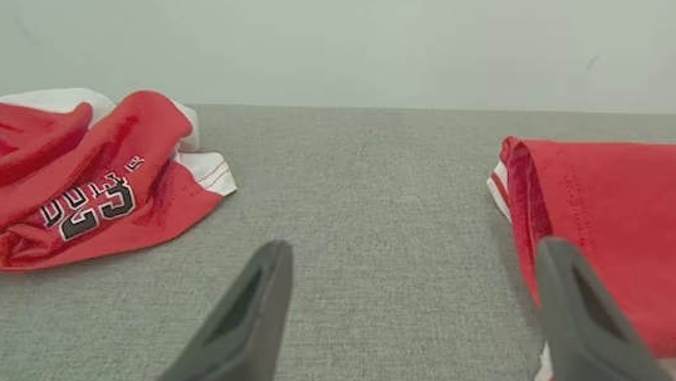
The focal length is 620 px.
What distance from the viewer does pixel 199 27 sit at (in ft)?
2.121

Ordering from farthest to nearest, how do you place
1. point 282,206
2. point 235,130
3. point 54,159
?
point 235,130 → point 54,159 → point 282,206

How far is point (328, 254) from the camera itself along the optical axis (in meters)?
0.298

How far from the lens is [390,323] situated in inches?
10.06

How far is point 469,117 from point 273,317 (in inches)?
15.80

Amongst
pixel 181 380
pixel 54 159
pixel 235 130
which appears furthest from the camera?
pixel 235 130

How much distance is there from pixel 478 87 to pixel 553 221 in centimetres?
41.9

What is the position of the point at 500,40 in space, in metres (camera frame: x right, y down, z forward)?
(0.171, -0.156, 0.633)

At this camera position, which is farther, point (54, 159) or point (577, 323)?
point (54, 159)

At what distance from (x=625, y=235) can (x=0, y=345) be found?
10.60 inches

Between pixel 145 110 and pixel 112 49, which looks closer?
pixel 145 110

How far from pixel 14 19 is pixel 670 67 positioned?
68.4 cm

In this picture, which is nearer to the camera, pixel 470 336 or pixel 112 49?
pixel 470 336

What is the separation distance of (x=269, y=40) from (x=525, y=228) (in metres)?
0.439

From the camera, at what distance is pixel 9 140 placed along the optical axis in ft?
1.290

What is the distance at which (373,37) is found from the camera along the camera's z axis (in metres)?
0.640

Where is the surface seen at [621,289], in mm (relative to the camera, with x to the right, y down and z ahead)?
(113, 39, 228)

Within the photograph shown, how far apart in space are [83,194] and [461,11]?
16.98 inches

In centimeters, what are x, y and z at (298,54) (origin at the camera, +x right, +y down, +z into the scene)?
(-3.9, -14.0, 65.3)

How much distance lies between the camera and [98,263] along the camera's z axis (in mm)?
300

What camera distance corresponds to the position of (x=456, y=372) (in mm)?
232

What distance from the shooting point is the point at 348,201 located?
1.115ft

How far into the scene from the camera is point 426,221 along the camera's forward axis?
318 mm
